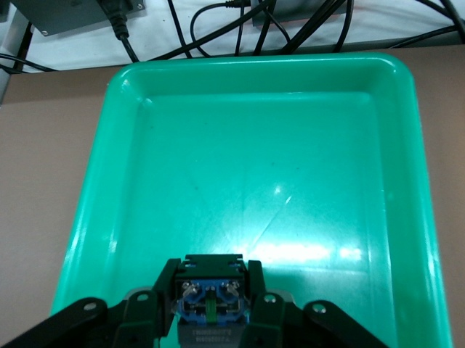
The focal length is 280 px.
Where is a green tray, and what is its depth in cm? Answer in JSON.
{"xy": [283, 161], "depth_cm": 23.2}
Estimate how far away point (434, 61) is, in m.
0.243
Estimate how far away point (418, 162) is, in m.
0.192
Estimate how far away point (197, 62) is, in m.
0.242
